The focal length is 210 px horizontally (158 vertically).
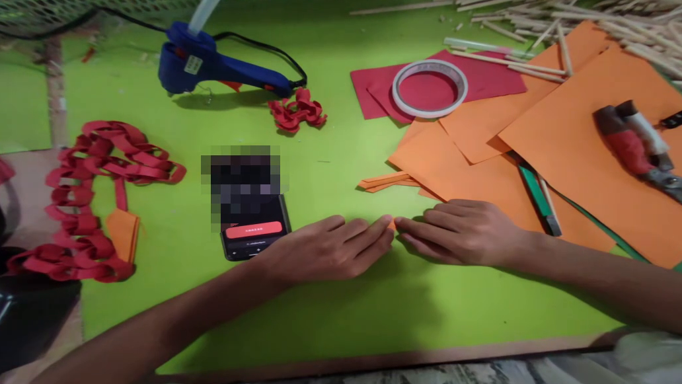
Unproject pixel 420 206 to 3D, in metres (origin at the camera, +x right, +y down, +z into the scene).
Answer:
(0.098, 0.024, 0.244)

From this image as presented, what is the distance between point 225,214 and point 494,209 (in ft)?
0.980

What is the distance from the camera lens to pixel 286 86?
28.5 cm

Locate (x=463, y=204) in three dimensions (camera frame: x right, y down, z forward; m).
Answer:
(0.130, 0.018, 0.203)

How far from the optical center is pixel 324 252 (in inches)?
6.89

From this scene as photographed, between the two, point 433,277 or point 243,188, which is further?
point 243,188

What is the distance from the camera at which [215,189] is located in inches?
10.93

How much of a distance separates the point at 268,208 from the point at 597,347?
0.454 metres

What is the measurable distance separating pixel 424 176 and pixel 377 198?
6.6cm

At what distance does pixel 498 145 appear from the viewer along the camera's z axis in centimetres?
24.1

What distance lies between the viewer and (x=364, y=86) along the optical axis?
0.285m

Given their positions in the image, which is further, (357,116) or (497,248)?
(357,116)

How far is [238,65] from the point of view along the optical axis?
0.256 metres

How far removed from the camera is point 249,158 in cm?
27.6

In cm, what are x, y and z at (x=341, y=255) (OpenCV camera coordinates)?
(0.2, 7.3, 17.4)

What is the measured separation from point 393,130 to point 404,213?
0.139m

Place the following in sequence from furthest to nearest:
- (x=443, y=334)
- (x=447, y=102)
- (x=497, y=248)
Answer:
(x=447, y=102), (x=443, y=334), (x=497, y=248)

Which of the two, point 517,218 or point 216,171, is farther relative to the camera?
point 216,171

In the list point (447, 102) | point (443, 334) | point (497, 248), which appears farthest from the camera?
point (447, 102)

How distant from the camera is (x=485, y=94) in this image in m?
0.258

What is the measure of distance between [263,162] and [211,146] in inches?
2.71

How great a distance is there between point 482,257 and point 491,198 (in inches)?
4.20

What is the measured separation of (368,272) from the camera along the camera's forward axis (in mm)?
233
